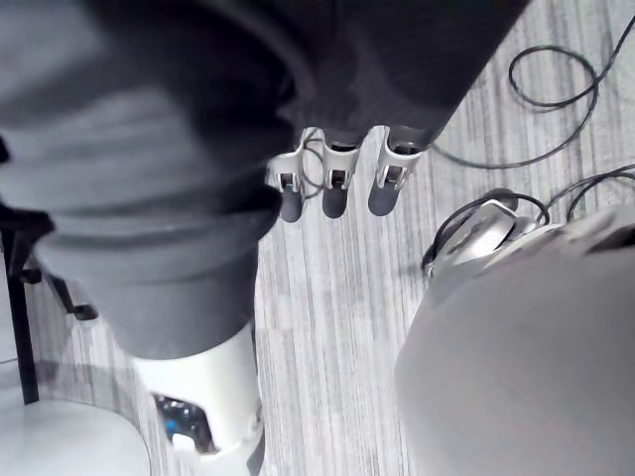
1. I want to know how far the spot at (513, 294) is from the camera. No need to be exact. Don't use digits.
Thirteen centimetres
2. Are the camera and the spot at (274, 181) separated by more than 10 centimetres?
Yes
3. Compute the depth difference, the spot at (513, 367) minus the spot at (366, 88). No need to be exact. Don't use digits.
Three centimetres
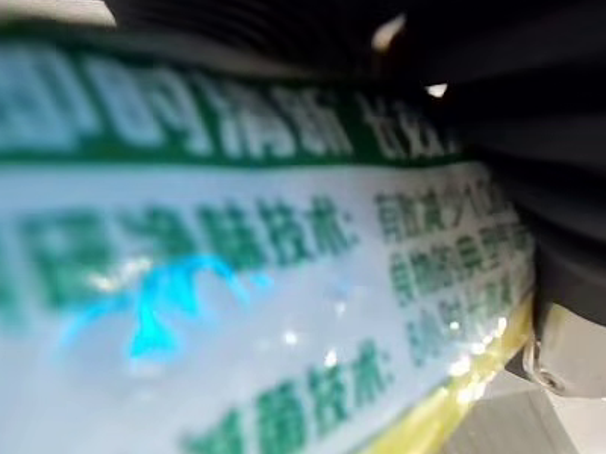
4. I want to know how far the spot at (591, 379) is from the camera. No need to be exact. Don't use digits.
Ten centimetres
5. Are the camera and the spot at (456, 276) separated by more than 4 centimetres?
Yes
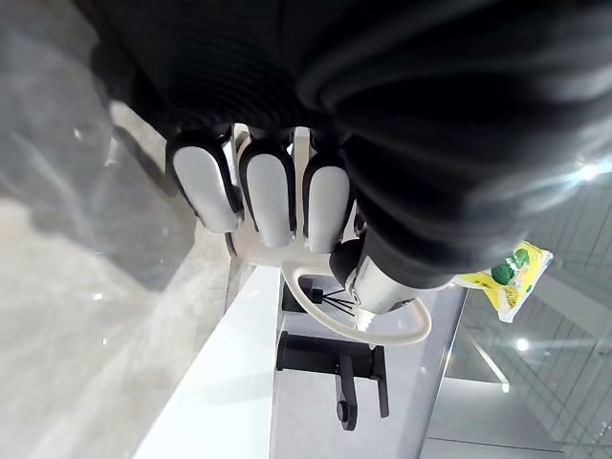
6. I want to know how far the spot at (426, 258) is from the camera. No need to be exact. Don't use digits.
Seven centimetres
7. Are the camera and the spot at (448, 220) separated by more than 8 centimetres?
No
